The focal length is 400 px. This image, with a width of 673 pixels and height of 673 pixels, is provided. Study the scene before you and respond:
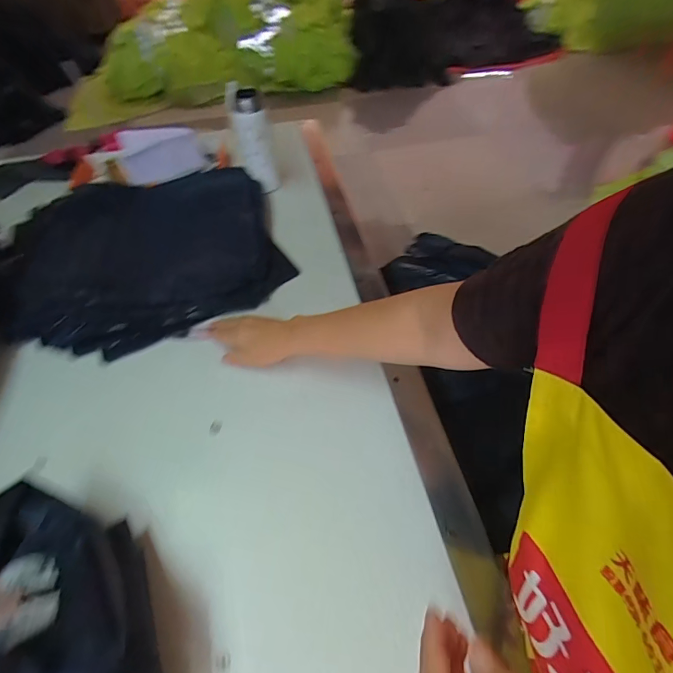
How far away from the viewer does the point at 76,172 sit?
86.2 centimetres

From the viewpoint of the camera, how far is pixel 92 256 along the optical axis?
26.14 inches

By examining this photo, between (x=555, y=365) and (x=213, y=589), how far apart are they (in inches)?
16.05

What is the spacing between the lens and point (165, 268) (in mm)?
651

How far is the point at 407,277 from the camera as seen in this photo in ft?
3.314

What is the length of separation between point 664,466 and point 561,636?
0.132 m

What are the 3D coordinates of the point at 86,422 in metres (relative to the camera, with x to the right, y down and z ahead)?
(-0.352, 0.120, 0.551)

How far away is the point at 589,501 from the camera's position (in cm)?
23.4

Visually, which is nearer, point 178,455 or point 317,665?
point 317,665

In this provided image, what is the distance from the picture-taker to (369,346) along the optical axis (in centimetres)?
47.7

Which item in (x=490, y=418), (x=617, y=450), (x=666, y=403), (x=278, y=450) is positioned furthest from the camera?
(x=490, y=418)

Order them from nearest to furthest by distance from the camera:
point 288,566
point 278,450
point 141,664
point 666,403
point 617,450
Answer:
point 666,403
point 617,450
point 141,664
point 288,566
point 278,450

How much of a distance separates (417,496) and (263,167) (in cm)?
67.4

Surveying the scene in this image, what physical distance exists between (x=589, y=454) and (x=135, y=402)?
548mm

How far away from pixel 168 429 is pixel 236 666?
28.4cm

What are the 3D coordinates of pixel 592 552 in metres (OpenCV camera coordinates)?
(0.146, 0.123, 0.230)

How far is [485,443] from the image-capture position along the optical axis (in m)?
0.794

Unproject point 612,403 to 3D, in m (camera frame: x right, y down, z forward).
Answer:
(0.150, 0.036, 0.218)

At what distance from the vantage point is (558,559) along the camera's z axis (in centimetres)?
24.9

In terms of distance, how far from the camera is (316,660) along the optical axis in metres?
0.387

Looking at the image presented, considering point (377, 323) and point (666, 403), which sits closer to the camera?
point (666, 403)

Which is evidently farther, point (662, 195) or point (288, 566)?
point (288, 566)

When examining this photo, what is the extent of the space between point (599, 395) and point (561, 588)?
12.2 cm
